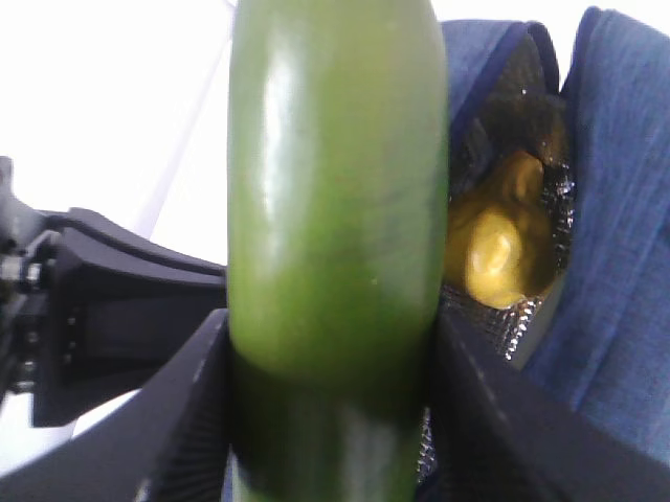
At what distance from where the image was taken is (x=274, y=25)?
0.083m

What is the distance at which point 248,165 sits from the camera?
8.8 centimetres

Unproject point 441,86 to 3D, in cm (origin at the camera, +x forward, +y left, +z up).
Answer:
(9.2, -1.9, 2.6)

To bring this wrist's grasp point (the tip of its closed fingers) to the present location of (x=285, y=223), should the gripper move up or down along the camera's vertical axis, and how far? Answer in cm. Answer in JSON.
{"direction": "up", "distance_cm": 2.7}

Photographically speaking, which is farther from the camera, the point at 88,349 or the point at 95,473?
the point at 88,349

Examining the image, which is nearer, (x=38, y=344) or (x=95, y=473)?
(x=95, y=473)

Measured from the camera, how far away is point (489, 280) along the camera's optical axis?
0.281m

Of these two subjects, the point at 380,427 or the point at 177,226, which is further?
the point at 177,226

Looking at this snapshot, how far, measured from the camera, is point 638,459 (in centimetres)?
6.4

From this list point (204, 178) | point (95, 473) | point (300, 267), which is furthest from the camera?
point (204, 178)

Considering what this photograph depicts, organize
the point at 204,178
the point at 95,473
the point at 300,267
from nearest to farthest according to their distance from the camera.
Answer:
the point at 95,473 < the point at 300,267 < the point at 204,178

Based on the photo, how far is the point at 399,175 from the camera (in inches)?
3.44

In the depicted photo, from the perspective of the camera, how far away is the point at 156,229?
1.985 ft

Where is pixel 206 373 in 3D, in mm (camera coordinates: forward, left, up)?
(88, 22, -24)

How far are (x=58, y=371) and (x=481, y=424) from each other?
4.89 inches

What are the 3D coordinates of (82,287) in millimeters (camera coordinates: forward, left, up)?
(148, 73, -16)

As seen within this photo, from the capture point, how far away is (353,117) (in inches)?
3.25

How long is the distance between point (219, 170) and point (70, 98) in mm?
158

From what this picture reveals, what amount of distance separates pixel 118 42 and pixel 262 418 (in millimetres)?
548

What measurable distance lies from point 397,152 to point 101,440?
0.061m

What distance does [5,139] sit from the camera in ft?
1.570

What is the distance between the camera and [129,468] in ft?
0.203

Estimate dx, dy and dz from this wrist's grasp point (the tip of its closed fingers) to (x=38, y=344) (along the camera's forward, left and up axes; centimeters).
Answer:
(2.3, 8.2, -0.6)

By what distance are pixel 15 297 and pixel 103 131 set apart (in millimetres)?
450

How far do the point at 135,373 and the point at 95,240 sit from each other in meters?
0.046

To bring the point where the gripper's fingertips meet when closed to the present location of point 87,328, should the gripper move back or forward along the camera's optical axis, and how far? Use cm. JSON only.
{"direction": "forward", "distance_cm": 3.0}

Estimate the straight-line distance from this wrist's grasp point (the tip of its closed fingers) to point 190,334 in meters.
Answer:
0.062
